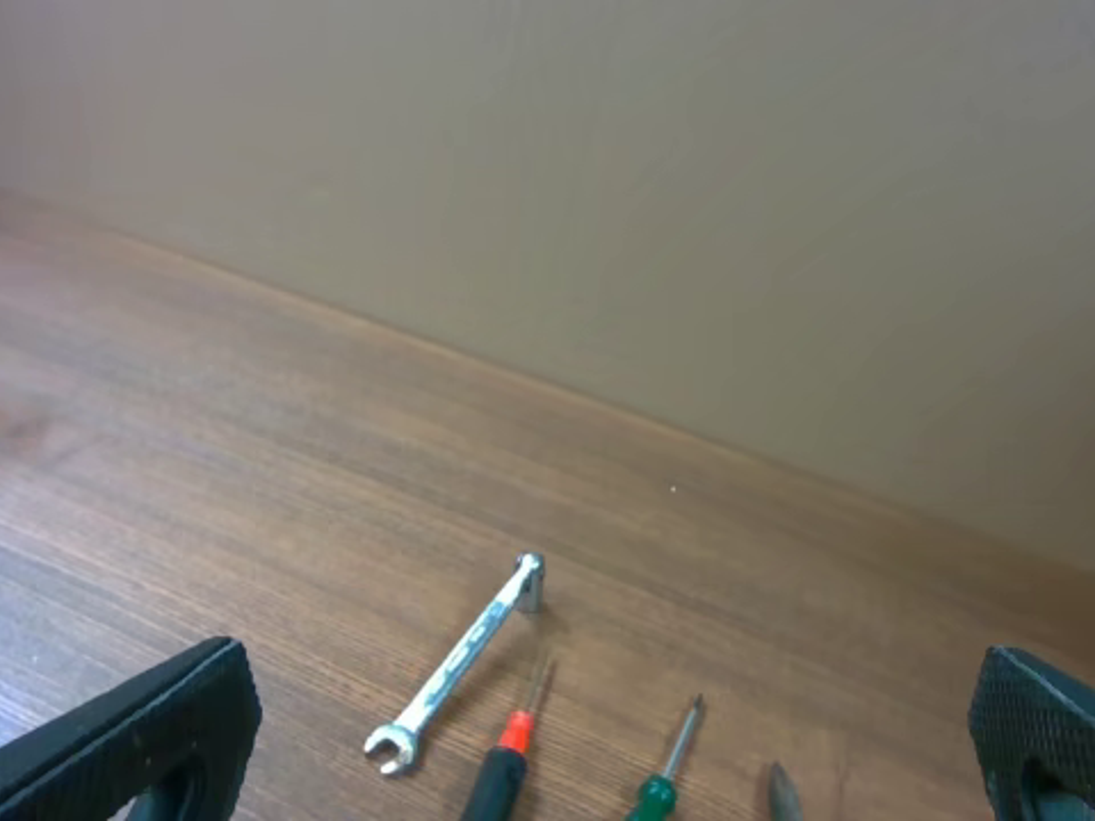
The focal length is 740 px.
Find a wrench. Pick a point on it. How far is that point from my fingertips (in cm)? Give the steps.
Where the fingertips would meet: pixel (612, 679), depth ≈ 9.5 cm
Wrench: pixel (388, 744), depth ≈ 29.7 cm
Forward = object depth - fingertip depth = 29.7 - 9.5 = 20.2 cm
Right of the fingertips ≈ -9.1 cm
Down from the fingertips ≈ 10.1 cm
Distance = √(forward² + right² + down²) = √(20.2² + (-9.1)² + 10.1²) = 24.3 cm
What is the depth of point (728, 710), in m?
0.363
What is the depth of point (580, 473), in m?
0.536
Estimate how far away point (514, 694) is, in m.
0.338
